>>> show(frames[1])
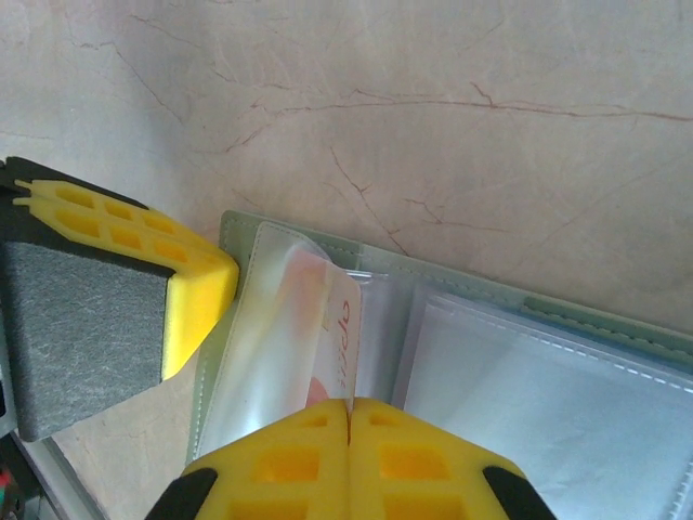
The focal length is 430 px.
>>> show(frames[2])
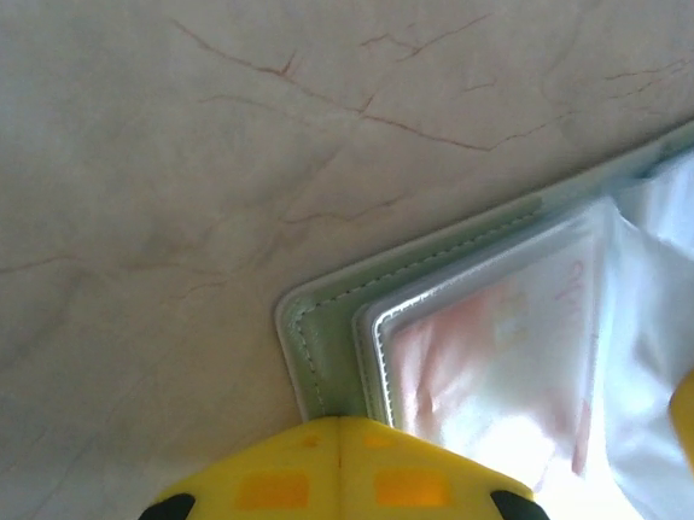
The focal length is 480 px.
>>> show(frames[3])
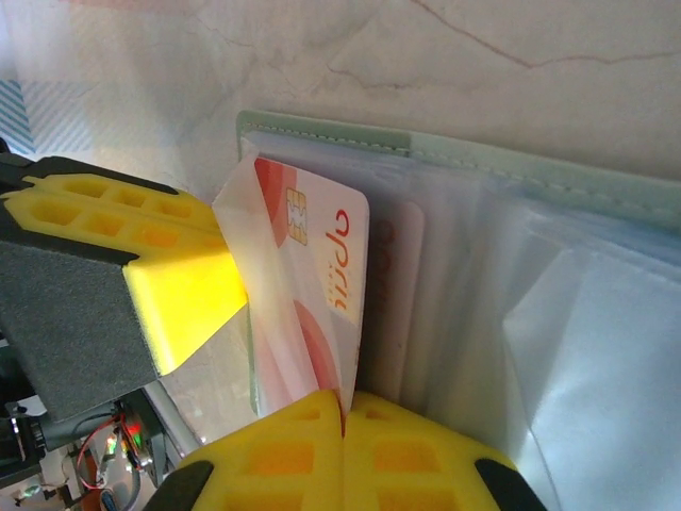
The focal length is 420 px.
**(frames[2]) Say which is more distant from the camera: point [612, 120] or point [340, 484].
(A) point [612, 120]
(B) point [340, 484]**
A

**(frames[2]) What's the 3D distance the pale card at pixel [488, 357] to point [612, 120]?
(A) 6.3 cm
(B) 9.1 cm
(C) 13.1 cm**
A

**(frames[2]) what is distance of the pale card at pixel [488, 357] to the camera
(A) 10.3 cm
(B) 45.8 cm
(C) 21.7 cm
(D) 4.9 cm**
A

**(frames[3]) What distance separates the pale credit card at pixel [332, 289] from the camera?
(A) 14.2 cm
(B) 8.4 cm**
B

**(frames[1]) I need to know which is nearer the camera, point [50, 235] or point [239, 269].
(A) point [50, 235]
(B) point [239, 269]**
A

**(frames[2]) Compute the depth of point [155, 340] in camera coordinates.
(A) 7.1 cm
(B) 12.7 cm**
A

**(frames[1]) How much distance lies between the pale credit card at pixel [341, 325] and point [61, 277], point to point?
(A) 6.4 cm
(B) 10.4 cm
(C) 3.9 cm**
A

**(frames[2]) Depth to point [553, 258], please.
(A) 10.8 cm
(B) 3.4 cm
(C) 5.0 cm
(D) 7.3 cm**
A

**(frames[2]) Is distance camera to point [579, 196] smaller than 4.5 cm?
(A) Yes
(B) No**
B

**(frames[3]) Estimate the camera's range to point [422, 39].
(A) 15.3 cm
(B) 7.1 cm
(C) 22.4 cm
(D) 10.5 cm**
B

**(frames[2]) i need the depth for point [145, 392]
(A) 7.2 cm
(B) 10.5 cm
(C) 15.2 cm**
A

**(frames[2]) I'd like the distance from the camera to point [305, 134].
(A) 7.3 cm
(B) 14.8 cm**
A

